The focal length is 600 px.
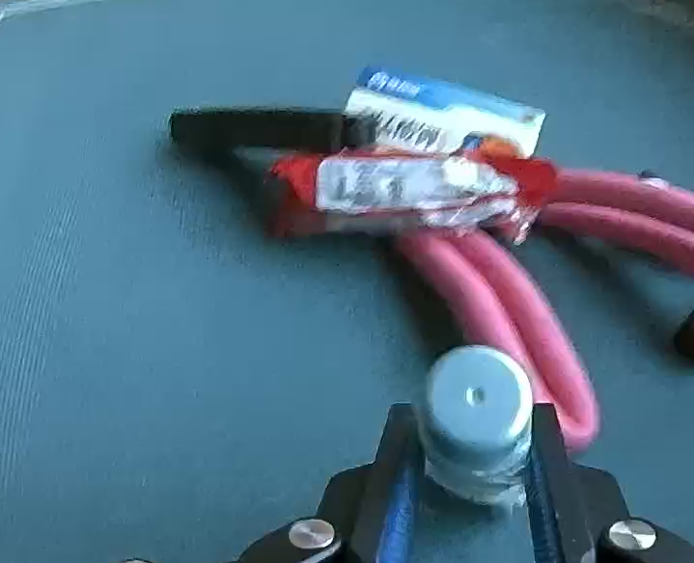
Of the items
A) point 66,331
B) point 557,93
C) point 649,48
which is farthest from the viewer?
point 649,48

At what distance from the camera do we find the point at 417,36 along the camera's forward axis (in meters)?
0.371

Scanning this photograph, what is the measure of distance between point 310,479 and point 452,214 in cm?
10.9

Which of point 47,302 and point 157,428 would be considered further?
point 47,302

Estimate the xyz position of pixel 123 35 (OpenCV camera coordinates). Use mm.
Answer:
(-158, -161, 359)

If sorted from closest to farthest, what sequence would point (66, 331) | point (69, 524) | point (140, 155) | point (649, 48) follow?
point (69, 524) → point (66, 331) → point (140, 155) → point (649, 48)

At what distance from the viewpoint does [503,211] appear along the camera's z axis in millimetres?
222

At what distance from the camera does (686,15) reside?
46.5 cm

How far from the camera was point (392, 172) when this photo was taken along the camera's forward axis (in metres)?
0.220

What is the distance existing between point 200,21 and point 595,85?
0.269m

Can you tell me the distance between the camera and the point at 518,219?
22.5 centimetres

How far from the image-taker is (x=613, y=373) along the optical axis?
0.672 feet

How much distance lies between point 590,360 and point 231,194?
0.165 m

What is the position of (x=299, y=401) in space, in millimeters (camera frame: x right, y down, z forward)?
(-16, 39, 193)

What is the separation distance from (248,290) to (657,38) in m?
0.407

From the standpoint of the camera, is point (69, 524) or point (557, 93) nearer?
point (69, 524)

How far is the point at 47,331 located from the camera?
0.205 metres

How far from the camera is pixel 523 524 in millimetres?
166

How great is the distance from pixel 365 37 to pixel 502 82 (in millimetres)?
95

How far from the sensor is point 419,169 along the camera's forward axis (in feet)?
0.719

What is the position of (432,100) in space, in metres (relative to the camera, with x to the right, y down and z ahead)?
(0.035, -0.077, 0.244)

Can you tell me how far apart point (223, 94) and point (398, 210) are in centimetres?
14.9

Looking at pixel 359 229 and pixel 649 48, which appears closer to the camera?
pixel 359 229
